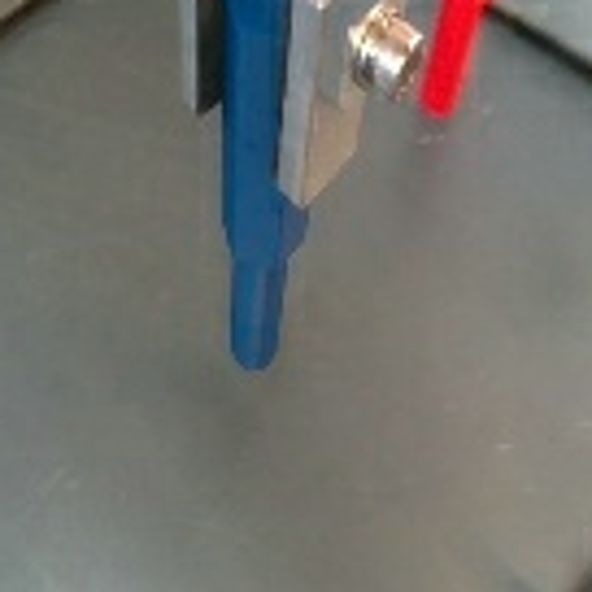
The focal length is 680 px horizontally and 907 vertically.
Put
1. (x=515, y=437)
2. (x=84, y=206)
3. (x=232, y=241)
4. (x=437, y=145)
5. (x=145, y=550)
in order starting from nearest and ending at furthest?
(x=232, y=241) < (x=145, y=550) < (x=515, y=437) < (x=84, y=206) < (x=437, y=145)

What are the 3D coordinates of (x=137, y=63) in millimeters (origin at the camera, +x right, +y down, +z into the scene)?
(-69, -76, 289)

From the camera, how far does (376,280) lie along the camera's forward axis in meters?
0.251

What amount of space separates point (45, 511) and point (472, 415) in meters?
0.138

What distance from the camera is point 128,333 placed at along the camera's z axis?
0.232 m

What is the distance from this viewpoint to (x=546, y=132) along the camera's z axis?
0.954 ft

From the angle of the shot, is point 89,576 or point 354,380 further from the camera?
point 354,380

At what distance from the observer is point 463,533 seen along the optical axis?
8.42 inches

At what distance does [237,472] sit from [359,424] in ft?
0.136

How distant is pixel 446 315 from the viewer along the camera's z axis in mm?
248

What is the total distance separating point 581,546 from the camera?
8.50 inches

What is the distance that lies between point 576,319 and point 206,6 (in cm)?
16.9

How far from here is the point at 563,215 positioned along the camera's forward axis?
0.892 ft

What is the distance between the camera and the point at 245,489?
21.3cm

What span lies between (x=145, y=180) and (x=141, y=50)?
5.8 cm

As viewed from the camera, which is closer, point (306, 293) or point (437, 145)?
point (306, 293)

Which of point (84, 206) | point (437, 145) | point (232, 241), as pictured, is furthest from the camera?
point (437, 145)

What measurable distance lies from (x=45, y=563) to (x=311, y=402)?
9.1 centimetres

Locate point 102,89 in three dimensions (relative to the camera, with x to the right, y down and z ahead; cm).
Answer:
(-8.2, -6.6, 28.1)

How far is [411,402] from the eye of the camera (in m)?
0.231

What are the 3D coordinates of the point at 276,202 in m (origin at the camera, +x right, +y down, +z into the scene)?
(-0.005, -0.017, 0.167)

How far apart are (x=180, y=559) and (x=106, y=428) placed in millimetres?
40

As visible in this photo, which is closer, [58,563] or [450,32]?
[58,563]
